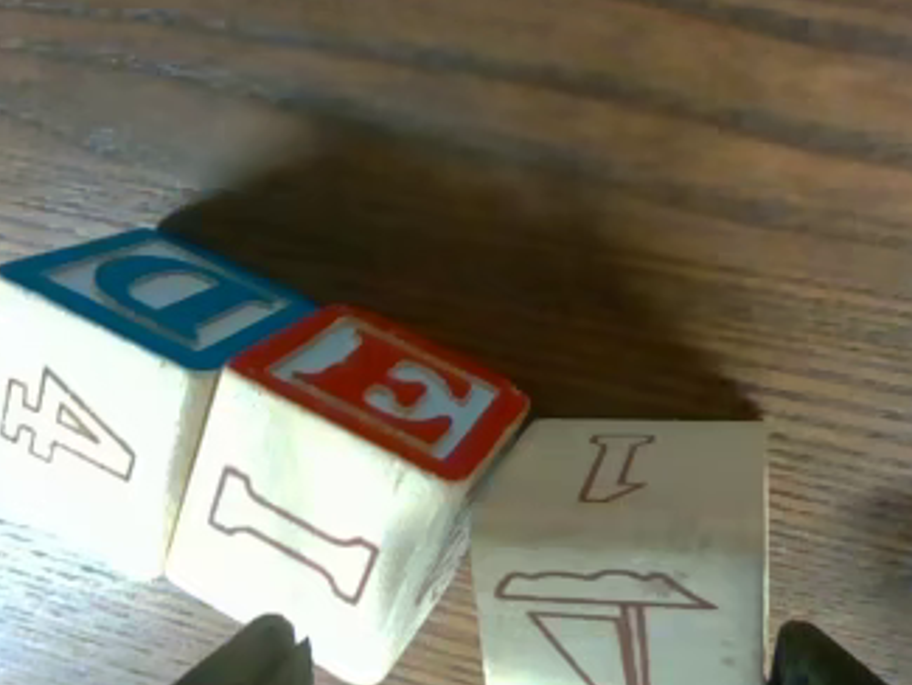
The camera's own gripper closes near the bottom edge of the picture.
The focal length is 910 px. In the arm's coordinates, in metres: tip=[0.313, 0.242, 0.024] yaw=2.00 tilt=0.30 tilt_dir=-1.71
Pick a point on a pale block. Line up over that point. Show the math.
Pale block: pixel (621, 585)
Going straight down, the gripper lands at: (538, 643)
Offset right in the picture ≈ 0.009 m
Offset up in the picture ≈ 0.008 m
Picture right, in the arm's axes = (cos(yaw), sin(yaw)) = (cos(2.00), sin(2.00)) = (-0.416, 0.909)
Picture up, in the arm's axes = (-sin(yaw), cos(yaw)) = (-0.909, -0.416)
Move = offset right · picture right + offset up · picture up = 0.009 · (-0.416, 0.909) + 0.008 · (-0.909, -0.416) = (-0.011, 0.005) m
Goal = tip + move = (0.313, 0.242) + (-0.011, 0.005) = (0.302, 0.247) m
Distance to move = √((-0.011)² + 0.005²) = 0.012 m
Lined up before moving (within 0.02 m)? 0.012 < 0.02, so yes
